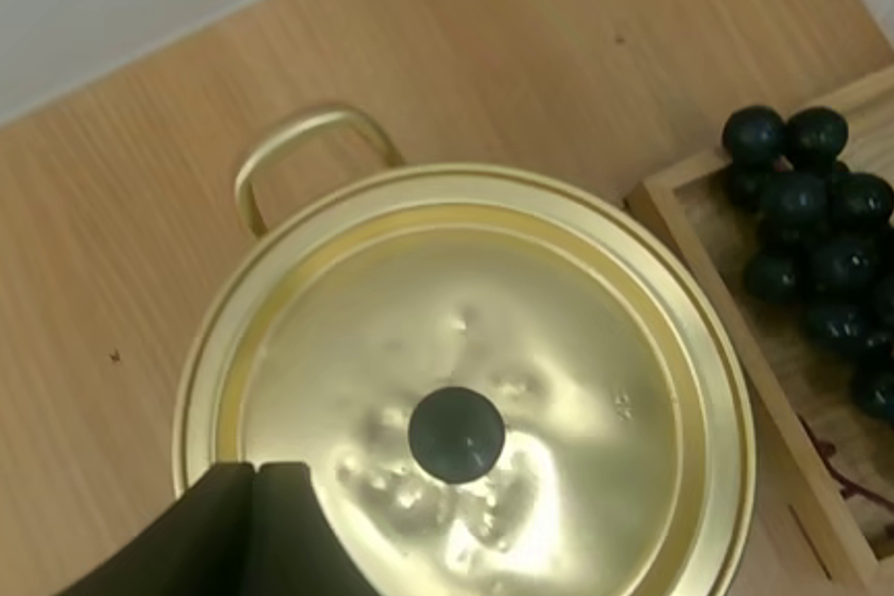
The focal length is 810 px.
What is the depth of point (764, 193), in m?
0.28
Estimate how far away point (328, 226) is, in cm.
25.3
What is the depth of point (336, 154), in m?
0.33
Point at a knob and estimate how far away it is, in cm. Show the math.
Pixel: (456, 431)
Edge pixels: (408, 436), (505, 436)
Apparent span = 505 - 408 = 97 px
True span ≈ 2.6 cm
Depth = focal length × true span / apparent span = 810 × 2.6 / 97 = 21.7 cm
